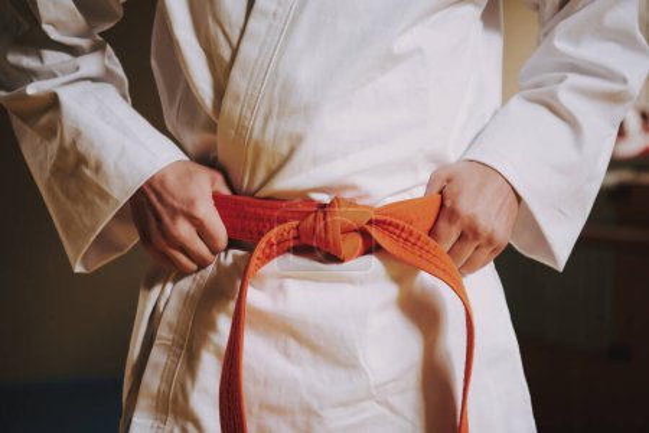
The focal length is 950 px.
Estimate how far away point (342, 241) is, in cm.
89.8
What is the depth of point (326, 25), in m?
0.90
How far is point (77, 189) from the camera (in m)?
0.99
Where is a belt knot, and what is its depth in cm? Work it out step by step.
Pixel: (338, 228)
Edges: (297, 227), (371, 237)
Span in the image = sqrt((371 - 297)**2 + (237 - 227)**2) = 75 px
Physical span ~ 7.0 cm
Distance from the camera = focal length * physical span / span in the image = 950 * 7.0 / 75 = 88.7 cm
